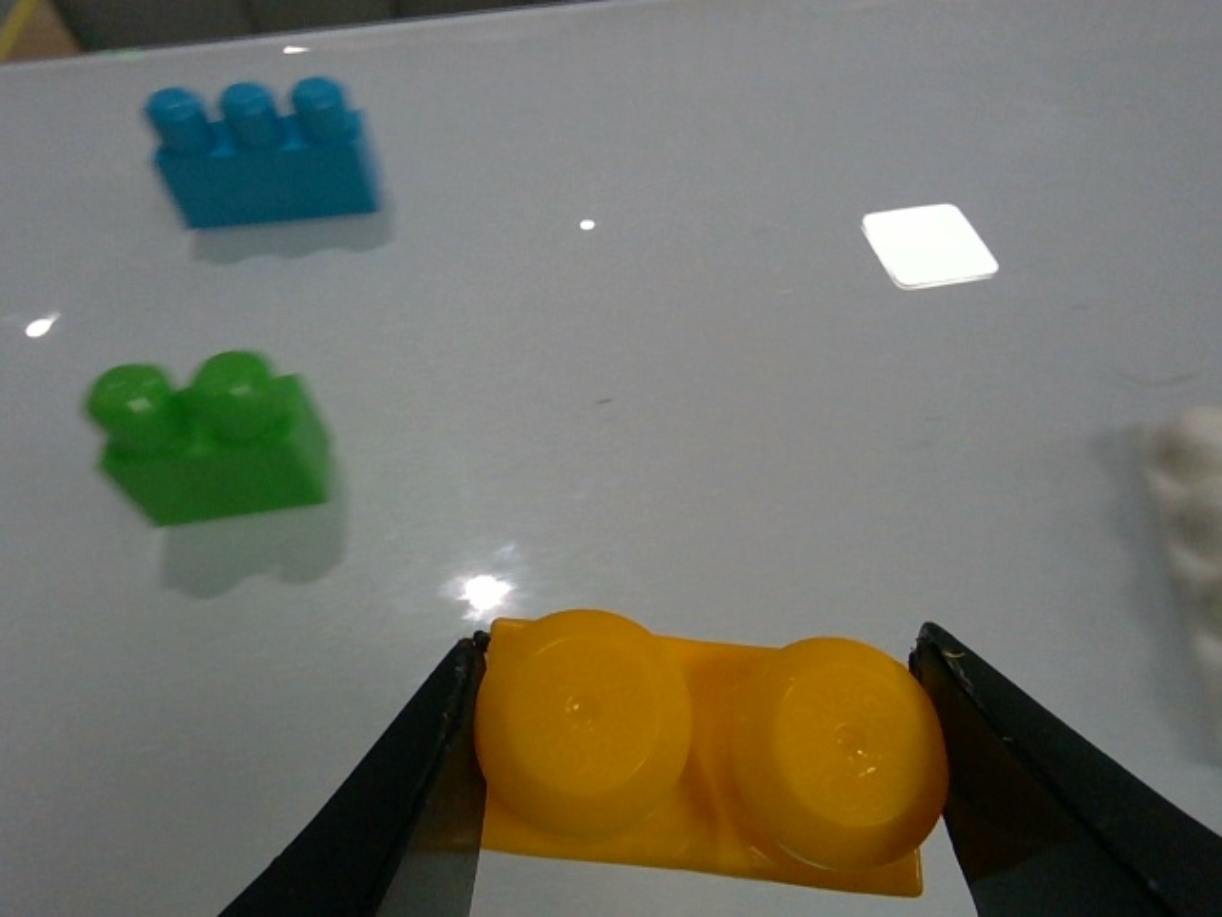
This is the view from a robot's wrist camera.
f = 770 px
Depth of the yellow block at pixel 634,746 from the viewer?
~0.084 m
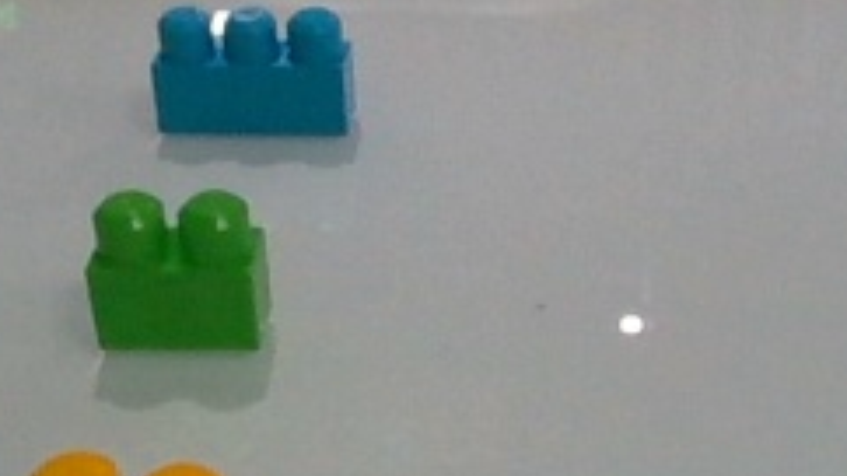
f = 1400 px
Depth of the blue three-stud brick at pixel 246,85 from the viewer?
~0.689 m
